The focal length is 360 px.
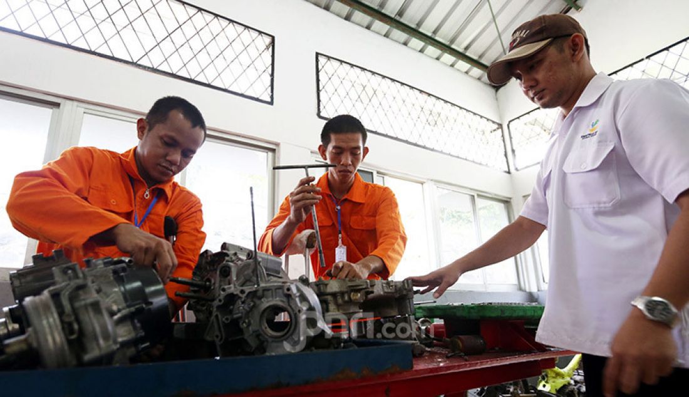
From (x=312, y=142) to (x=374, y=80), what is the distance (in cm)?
153

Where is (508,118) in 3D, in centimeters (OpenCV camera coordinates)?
(280, -138, 609)

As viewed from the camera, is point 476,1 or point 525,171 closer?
point 476,1

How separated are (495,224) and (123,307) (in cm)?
580

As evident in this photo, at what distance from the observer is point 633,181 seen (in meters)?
0.83

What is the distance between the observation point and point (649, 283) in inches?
25.6

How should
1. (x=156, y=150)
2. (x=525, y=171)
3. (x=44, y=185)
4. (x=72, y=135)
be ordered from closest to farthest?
1. (x=44, y=185)
2. (x=156, y=150)
3. (x=72, y=135)
4. (x=525, y=171)

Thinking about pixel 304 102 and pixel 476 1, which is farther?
pixel 476 1

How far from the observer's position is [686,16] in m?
4.16

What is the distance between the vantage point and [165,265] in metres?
0.89

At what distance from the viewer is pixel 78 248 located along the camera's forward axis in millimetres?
970

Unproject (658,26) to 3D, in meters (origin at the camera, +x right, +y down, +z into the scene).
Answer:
(3.87, -2.12, 4.39)

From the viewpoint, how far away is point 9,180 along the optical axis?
2.41 metres

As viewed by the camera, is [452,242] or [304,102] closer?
[304,102]

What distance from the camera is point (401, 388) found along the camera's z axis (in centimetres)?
75

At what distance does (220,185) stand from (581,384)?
325 centimetres

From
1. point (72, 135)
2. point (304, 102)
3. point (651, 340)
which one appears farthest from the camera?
point (304, 102)

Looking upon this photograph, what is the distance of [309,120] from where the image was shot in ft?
12.6

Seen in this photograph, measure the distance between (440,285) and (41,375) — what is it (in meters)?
1.12

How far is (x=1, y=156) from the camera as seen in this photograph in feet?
8.01

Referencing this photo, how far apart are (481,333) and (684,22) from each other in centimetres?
526

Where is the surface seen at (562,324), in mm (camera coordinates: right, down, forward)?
(570, 328, 930)

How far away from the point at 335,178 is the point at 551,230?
1006mm
